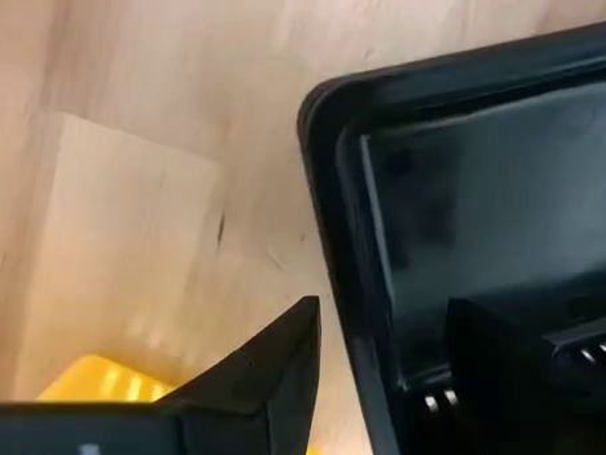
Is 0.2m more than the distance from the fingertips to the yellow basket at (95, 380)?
yes
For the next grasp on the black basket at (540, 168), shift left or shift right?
right
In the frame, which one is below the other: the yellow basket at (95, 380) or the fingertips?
the yellow basket at (95, 380)
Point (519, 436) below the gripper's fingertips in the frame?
yes
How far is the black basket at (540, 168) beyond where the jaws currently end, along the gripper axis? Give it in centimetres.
3.5cm
